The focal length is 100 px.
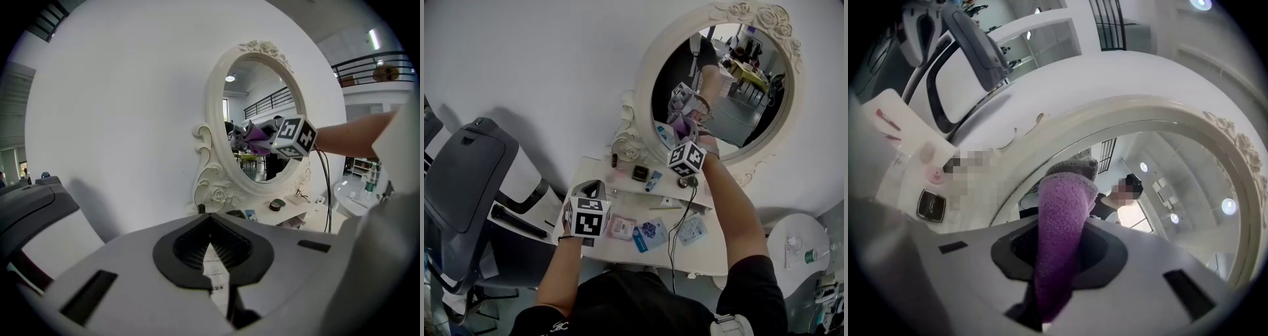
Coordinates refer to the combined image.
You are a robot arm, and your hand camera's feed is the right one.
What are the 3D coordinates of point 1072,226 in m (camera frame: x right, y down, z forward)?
(0.009, 0.043, 0.066)

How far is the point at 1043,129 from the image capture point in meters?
0.15

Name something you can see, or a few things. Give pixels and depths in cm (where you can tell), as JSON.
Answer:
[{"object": "mirror", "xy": [1163, 197]}, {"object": "cloth", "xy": [1061, 243], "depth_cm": 6.3}]

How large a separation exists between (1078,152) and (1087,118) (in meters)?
0.06

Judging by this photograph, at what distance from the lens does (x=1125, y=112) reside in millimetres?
136

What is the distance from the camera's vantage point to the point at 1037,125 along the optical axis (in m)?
0.16

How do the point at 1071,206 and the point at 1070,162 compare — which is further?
the point at 1070,162

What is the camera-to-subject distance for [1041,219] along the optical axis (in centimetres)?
7.3

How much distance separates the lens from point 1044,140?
14.1 centimetres

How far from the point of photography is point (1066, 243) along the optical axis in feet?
0.21

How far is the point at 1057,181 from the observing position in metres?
0.08

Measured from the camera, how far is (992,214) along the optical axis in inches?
5.42

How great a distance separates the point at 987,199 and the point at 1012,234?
100 millimetres

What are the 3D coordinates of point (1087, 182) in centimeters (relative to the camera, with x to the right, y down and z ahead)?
(2.3, 1.3, 8.1)

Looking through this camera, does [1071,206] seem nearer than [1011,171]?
Yes

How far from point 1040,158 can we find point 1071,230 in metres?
0.11

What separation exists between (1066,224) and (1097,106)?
6.91 inches

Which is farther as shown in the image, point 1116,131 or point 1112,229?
point 1116,131
